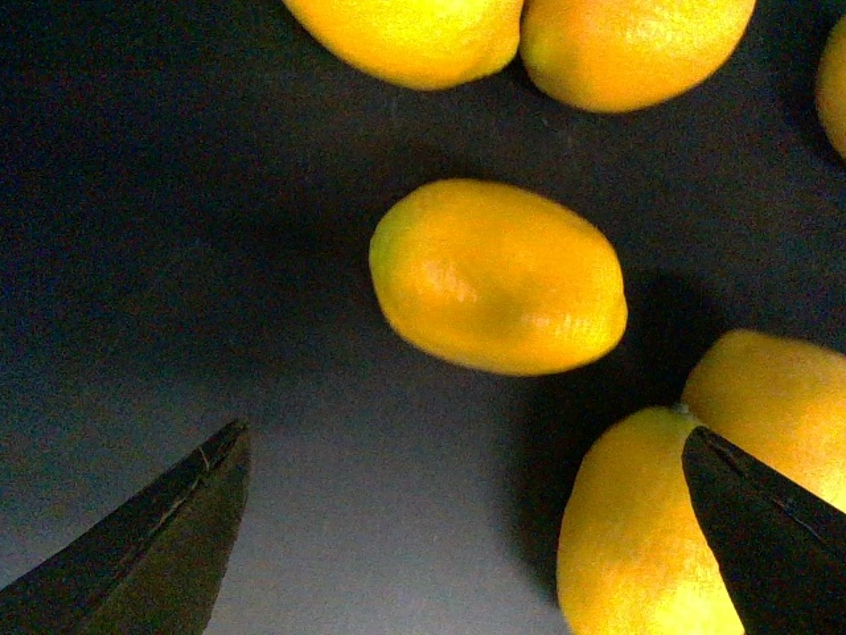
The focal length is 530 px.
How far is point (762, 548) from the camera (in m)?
0.08
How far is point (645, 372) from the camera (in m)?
0.20
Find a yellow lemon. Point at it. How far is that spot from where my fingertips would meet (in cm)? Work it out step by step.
Where the fingertips would meet: at (464, 442), depth ≈ 10.0 cm
Yellow lemon: at (499, 275), depth ≈ 14.0 cm
Forward = object depth - fingertip depth = 14.0 - 10.0 = 4.0 cm
Right of the fingertips ≈ 1.2 cm
Down from the fingertips ≈ -3.5 cm
Straight-line distance = sqrt(forward^2 + right^2 + down^2) = sqrt(4.0^2 + 1.2^2 + (-3.5)^2) = 5.4 cm
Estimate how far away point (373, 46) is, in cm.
15.0
